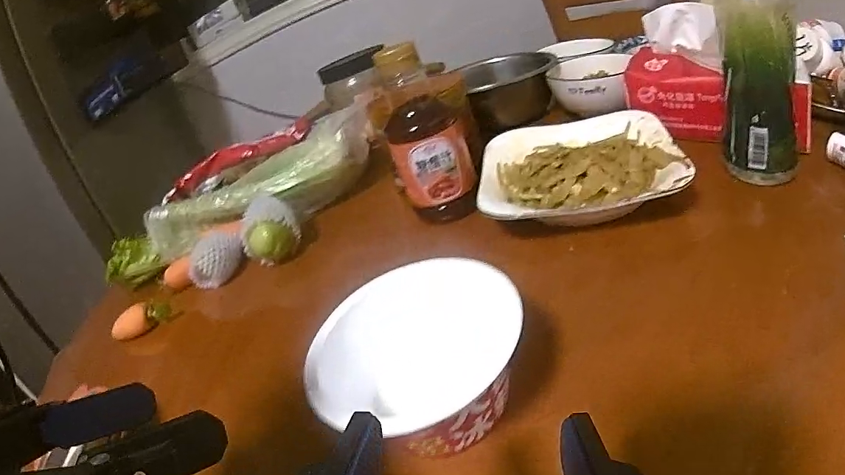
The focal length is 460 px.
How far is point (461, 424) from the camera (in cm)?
19.6
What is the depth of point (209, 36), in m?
1.06
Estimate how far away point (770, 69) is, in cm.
24.1
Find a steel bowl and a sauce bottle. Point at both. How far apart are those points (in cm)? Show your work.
Steel bowl: pixel (510, 95), depth ~ 46.6 cm
Sauce bottle: pixel (424, 132), depth ~ 33.0 cm
Difference across the image ~ 12.6 cm
Depth difference = 46.6 - 33.0 = 13.6 cm
Straight-line distance = sqrt(difference across the image**2 + depth difference**2) = sqrt(12.6**2 + 13.6**2) = 18.5 cm
